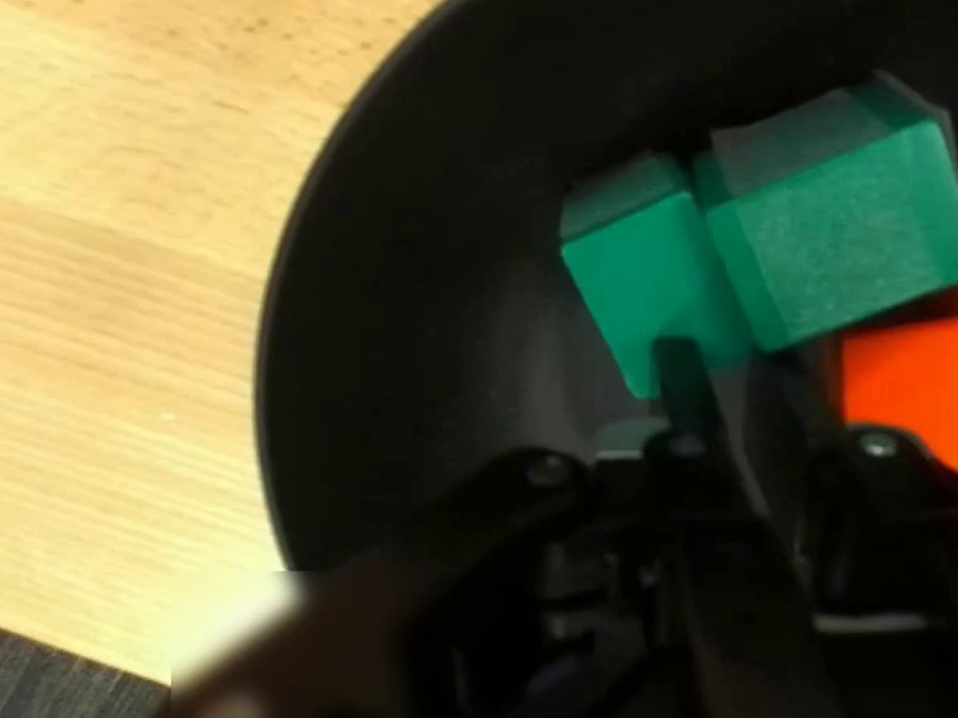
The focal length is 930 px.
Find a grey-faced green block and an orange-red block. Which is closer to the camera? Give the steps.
Grey-faced green block: pixel (829, 184), depth ≈ 14.6 cm
Orange-red block: pixel (935, 367), depth ≈ 16.8 cm
Compare the depths: 14.6 < 16.8
Answer: grey-faced green block
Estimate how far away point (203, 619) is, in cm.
25.7
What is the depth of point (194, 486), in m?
0.244
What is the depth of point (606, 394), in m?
0.208
